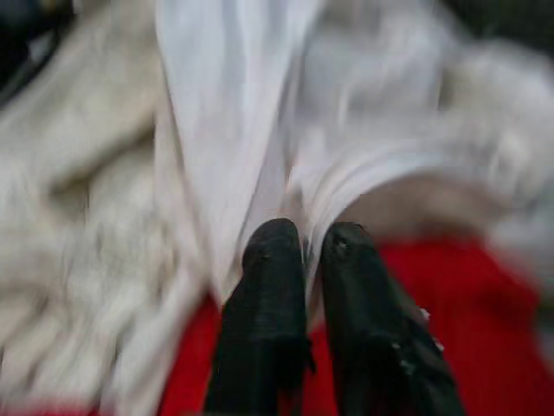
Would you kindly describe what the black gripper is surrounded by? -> It is among a loose pile of fabric in white, cream and red.
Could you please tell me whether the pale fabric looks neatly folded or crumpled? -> The pale fabric looks crumpled and loosely bunched.
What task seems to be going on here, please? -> Picking up or handling cloth
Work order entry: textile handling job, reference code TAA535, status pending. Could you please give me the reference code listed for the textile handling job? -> TAA535
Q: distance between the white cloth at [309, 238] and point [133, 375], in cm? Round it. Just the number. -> 14
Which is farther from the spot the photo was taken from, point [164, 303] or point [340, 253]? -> point [164, 303]
